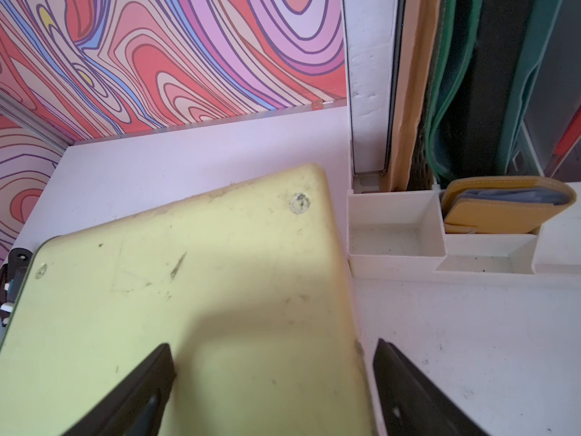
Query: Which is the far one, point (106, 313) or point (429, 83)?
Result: Point (429, 83)
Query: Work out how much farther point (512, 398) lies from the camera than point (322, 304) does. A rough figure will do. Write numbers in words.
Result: Fourteen centimetres
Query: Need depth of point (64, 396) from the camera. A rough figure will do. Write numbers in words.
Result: Eleven centimetres
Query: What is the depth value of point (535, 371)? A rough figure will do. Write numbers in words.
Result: Twenty-four centimetres
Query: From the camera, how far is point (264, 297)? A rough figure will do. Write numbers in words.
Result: Ten centimetres
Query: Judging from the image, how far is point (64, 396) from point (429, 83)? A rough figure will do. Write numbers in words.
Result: Twenty-six centimetres
